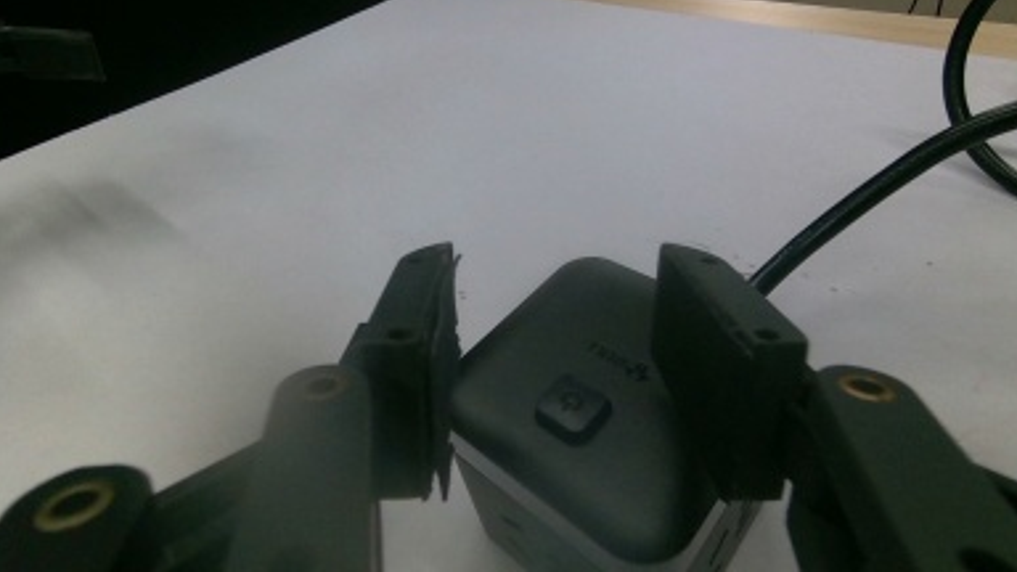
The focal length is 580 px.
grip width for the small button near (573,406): 1.2 cm
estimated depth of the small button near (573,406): 11.2 cm
